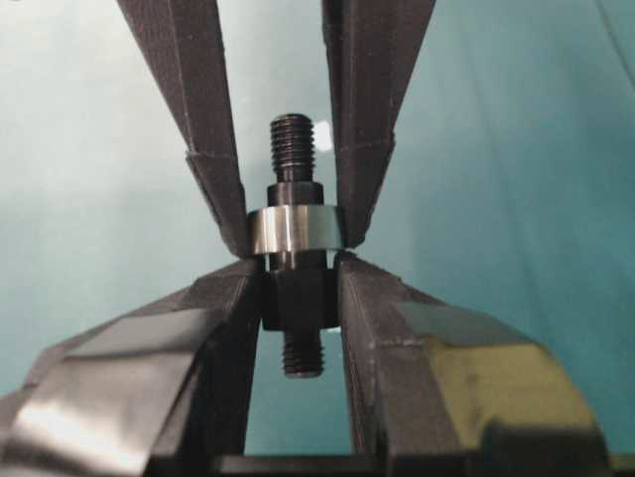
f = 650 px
Has the washer located at (295,229) got more than 10 in of space between it and the camera? nope
What's the length of the vector from the washer located at (295,229) to point (628,104)? In inches, please. 7.7
How far does point (445,240) lie from the point of view of this shot? In inches, please. 10.1
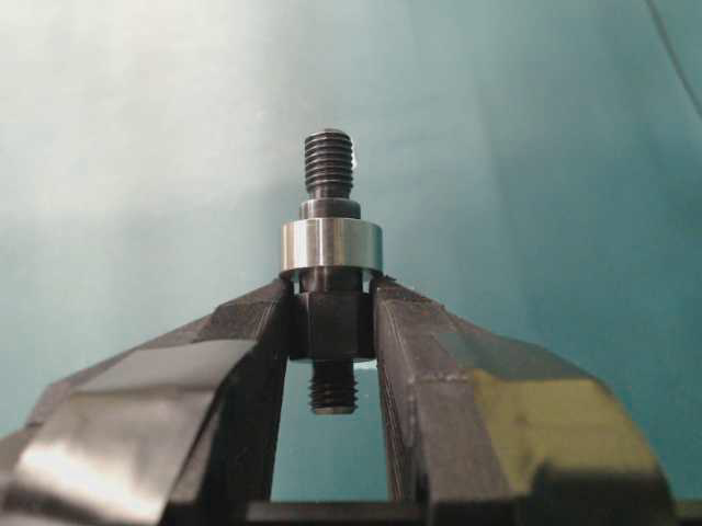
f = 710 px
Has the thick shiny grey metal washer located at (330,244) got more than 3 in of space between it and the camera? yep
What's the length of the vector from point (550,140) to point (574,175)? In inches, please. 0.7
How far does point (550,140) lie from the point of view of this shot? In inches, please. 11.0
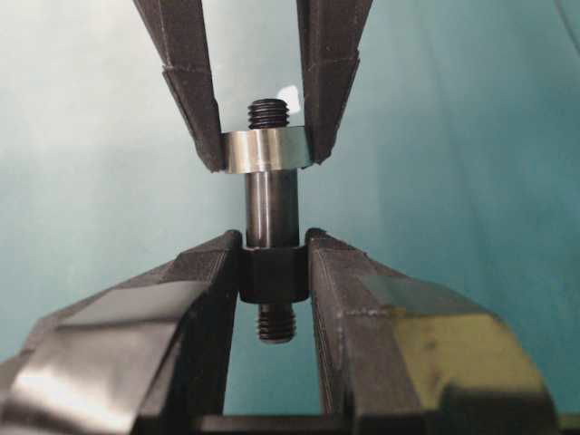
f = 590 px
Has the shaft located at (272,204) got more than 12 in of space between it and the camera? nope
What's the length of the vector from the shaft located at (272,204) to point (160,249)? In inches, please. 4.4
How far does point (23,93) lie from the point of view of this shot? In inches, please. 12.2
